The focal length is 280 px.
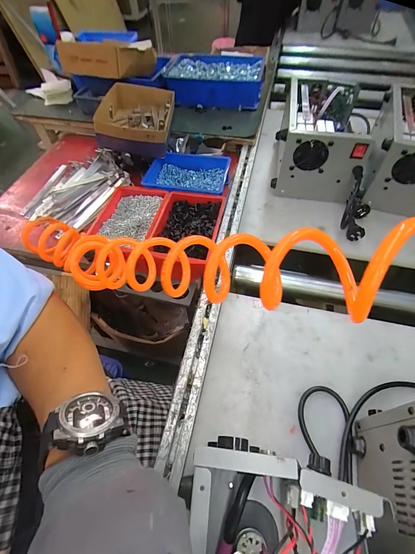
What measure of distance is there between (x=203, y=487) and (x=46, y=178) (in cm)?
82.7

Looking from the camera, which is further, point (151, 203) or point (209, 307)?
point (151, 203)

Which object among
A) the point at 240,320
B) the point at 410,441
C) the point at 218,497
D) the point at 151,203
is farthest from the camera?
the point at 151,203

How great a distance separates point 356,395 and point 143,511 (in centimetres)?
36.6

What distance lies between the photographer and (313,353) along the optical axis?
0.453 meters

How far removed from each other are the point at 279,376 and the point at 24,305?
0.357 m

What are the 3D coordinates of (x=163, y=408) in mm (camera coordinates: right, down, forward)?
(-71, 212, 446)

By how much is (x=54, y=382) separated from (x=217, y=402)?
240 mm

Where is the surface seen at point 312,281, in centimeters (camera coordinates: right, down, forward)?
(20.7, 0.8, 54.7)

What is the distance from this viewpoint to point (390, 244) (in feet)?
0.442

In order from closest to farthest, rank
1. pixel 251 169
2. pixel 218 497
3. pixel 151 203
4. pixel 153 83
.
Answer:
pixel 218 497 < pixel 151 203 < pixel 251 169 < pixel 153 83

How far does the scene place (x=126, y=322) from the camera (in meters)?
1.093

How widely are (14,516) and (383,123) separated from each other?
924 mm

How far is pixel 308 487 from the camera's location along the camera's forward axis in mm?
235

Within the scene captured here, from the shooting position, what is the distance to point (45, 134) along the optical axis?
94.3 cm

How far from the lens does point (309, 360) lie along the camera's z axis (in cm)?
44.6

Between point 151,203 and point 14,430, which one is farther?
point 151,203

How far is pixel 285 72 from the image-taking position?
3.644 ft

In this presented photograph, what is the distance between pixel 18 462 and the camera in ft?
0.839

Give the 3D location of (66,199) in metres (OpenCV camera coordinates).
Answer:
(-0.348, -0.192, 0.684)

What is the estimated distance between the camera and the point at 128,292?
545 mm

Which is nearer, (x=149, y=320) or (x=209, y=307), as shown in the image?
(x=209, y=307)

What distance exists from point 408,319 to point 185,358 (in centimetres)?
41.5
